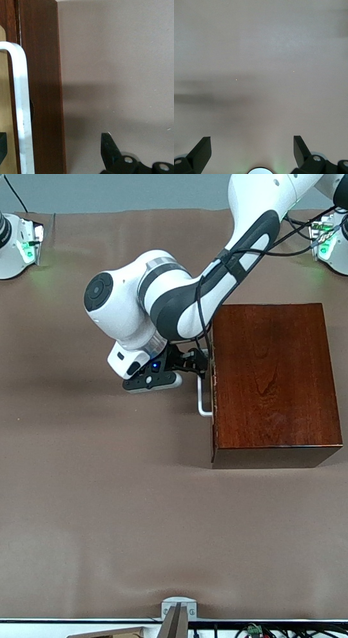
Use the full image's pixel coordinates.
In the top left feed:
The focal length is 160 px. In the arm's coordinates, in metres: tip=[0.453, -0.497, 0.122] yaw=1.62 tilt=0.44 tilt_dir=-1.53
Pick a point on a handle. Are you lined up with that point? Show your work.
Handle: pixel (22, 116)
Spot straight below the gripper: (89, 109)
Error right in the image ≈ -0.015 m
Error up in the image ≈ 0.033 m, after correcting for the viewing angle (in raw pixels, the point is below the landing spot)
Image right, in the arm's axes = (cos(yaw), sin(yaw)) = (cos(1.62), sin(1.62)) = (-0.049, 0.999)
Image up, in the arm's axes = (-sin(yaw), cos(yaw)) = (-0.999, -0.049)
Move = error right * image right + error up * image up = -0.015 * (-0.049, 0.999) + 0.033 * (-0.999, -0.049) = (-0.032, -0.017) m
New position = tip + move = (0.453, -0.497) + (-0.032, -0.017) = (0.421, -0.514) m
Length of the move = sqrt((-0.032)^2 + (-0.017)^2) = 0.036 m
Lined up (within 0.02 m)? 0.036 >= 0.02, so no
